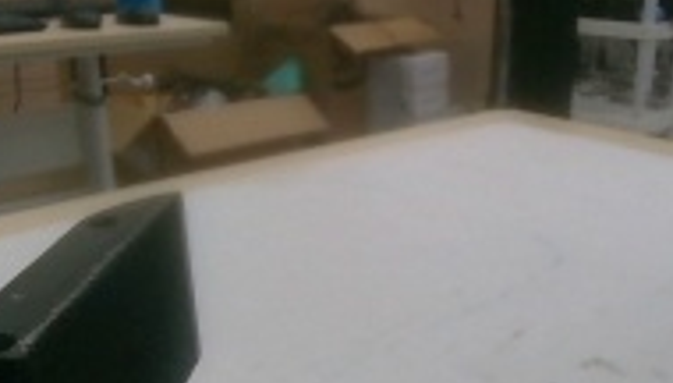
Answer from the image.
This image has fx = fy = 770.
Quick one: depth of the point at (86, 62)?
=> That's 175.4 centimeters.
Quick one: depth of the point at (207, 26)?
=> That's 155.0 centimeters.
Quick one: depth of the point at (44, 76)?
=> That's 225.0 centimeters.
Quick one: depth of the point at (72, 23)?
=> That's 147.2 centimeters.
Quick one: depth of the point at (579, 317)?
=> That's 28.4 centimeters.
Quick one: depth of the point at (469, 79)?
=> That's 337.7 centimeters.
